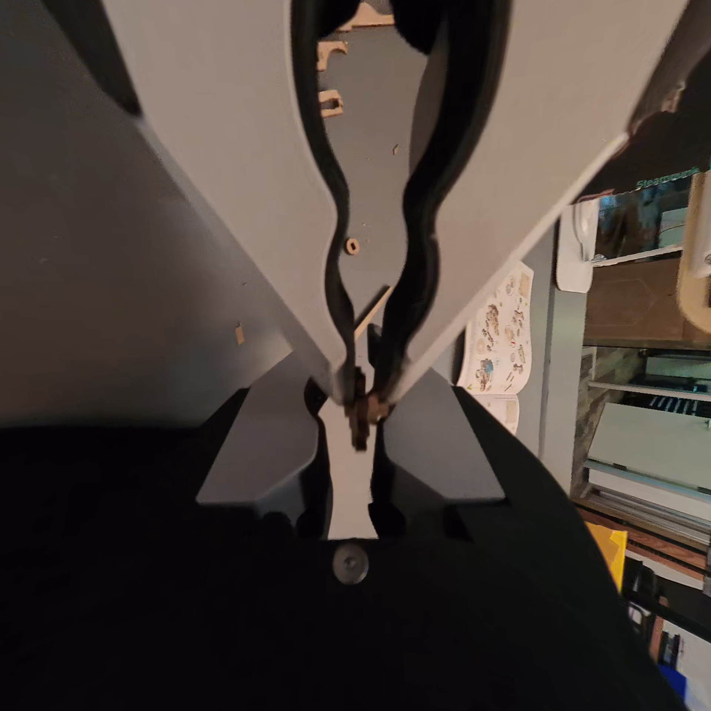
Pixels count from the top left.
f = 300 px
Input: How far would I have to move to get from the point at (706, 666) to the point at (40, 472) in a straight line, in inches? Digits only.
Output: 206.0
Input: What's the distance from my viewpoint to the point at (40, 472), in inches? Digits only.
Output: 3.7
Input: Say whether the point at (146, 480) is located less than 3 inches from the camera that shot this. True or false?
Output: false
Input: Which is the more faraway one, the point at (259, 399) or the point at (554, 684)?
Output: point at (259, 399)
